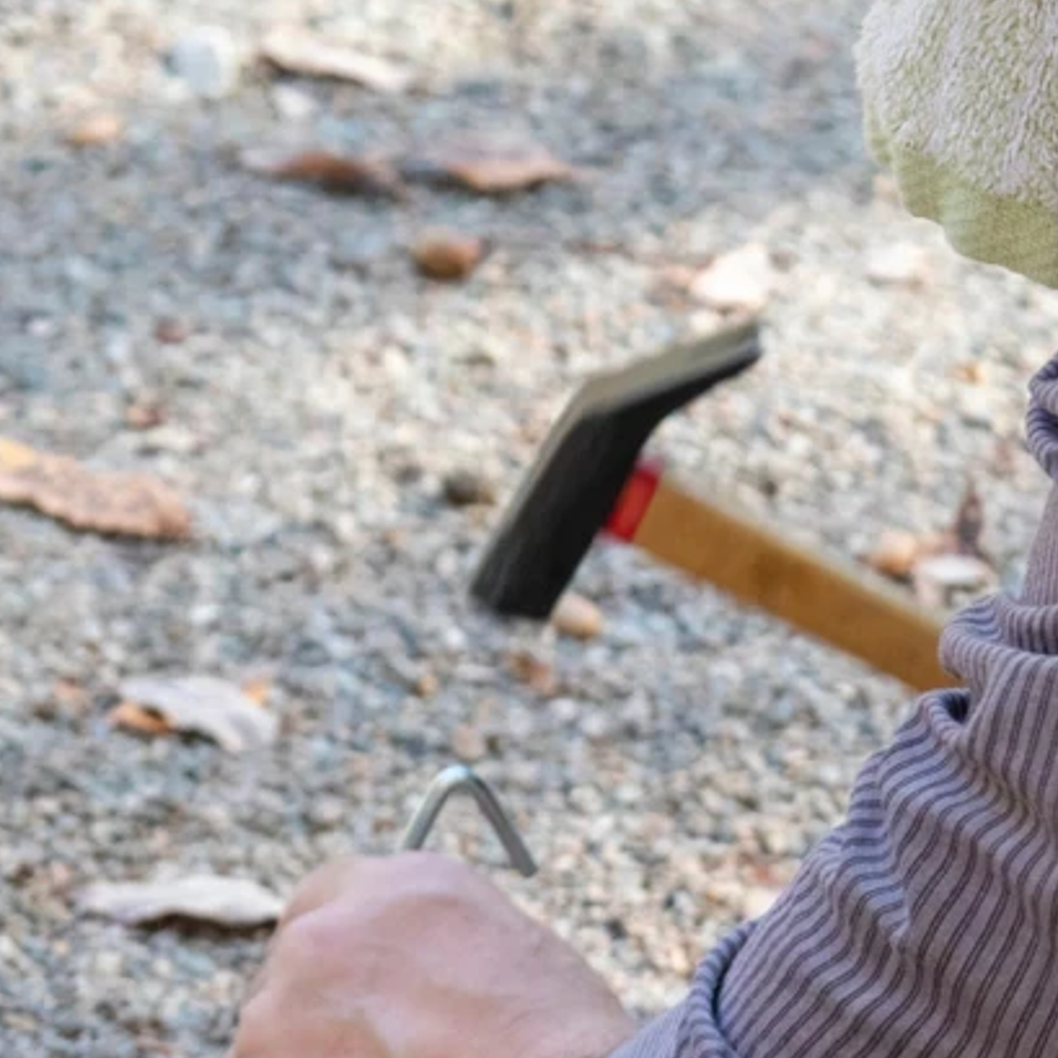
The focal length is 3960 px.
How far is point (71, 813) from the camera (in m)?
1.355
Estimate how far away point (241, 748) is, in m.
1.390
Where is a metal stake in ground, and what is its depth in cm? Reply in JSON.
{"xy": [410, 844], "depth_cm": 110.7}
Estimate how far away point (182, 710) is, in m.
1.401
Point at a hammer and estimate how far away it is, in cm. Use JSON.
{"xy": [686, 523], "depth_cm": 121.4}
